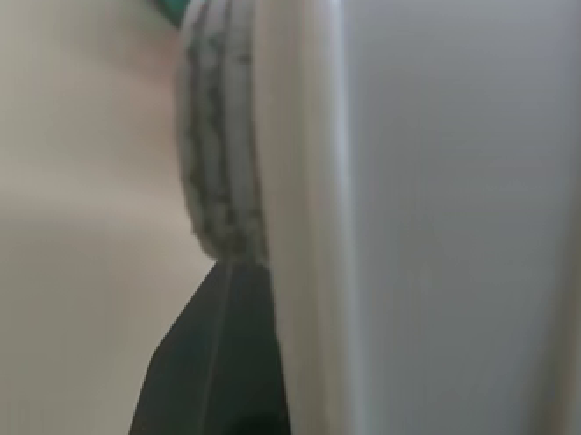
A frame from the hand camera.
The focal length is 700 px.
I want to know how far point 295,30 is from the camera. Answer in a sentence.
Measured from the camera, point 295,30 is 5.2 centimeters away.

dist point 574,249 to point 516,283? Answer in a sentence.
The distance separating point 574,249 and point 516,283 is roughly 0.5 centimeters.

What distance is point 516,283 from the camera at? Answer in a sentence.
From the lens, point 516,283 is about 5.5 centimeters away.

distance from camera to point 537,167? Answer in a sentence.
Point 537,167 lies at roughly 5.2 centimeters from the camera.

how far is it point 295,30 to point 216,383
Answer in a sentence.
A straight line from point 295,30 to point 216,383 would be 3.2 centimeters long.

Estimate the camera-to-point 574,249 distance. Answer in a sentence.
The camera is separated from point 574,249 by 5.4 centimeters.

